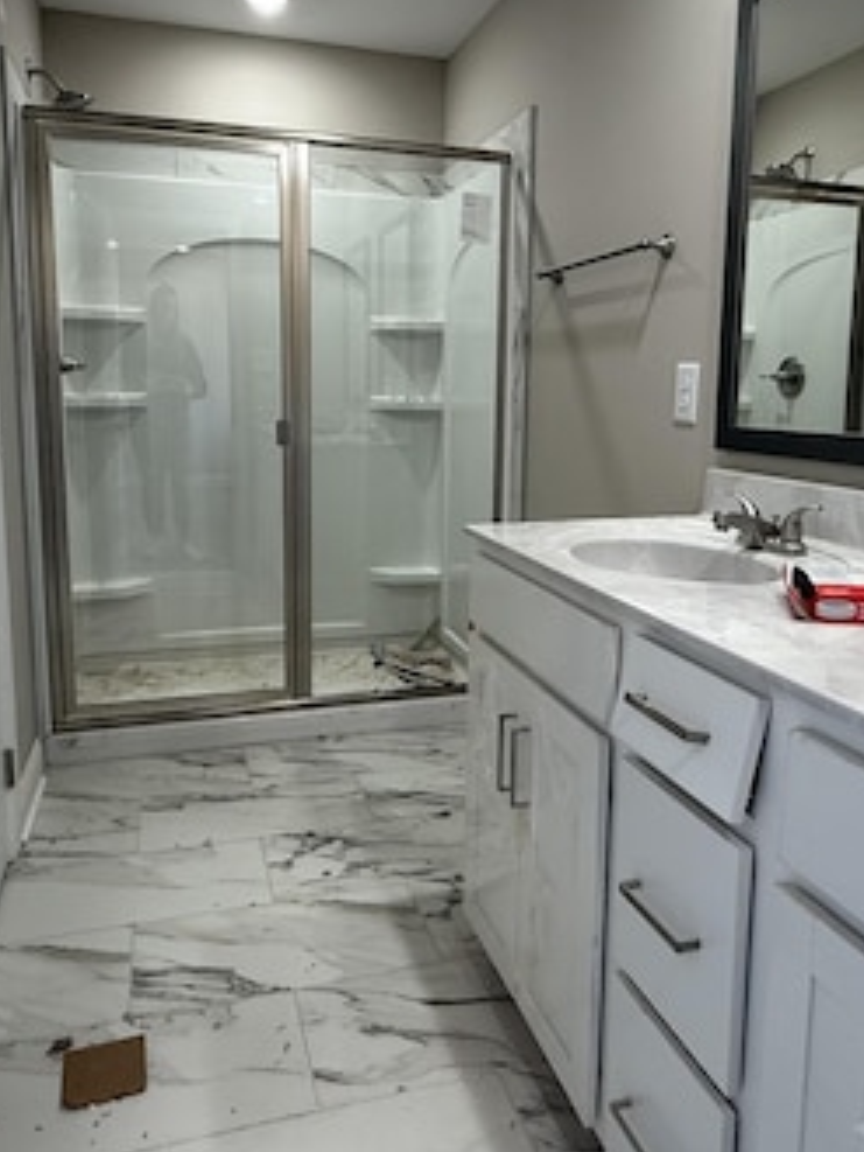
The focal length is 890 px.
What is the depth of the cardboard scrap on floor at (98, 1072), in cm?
150.0
